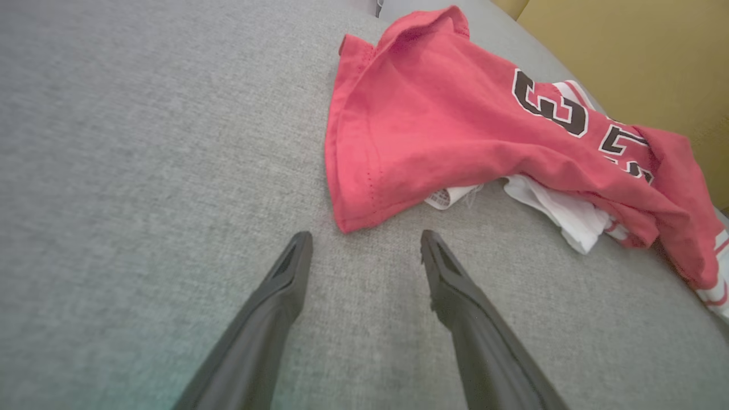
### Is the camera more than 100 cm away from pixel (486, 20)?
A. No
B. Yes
A

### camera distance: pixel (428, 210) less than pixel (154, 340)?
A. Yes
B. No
B

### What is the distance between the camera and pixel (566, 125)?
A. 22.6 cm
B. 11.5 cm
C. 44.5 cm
A

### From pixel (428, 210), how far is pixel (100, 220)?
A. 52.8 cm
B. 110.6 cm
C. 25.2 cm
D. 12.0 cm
D

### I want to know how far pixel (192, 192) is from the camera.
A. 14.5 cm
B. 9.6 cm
B

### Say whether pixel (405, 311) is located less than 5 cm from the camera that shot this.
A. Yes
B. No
B

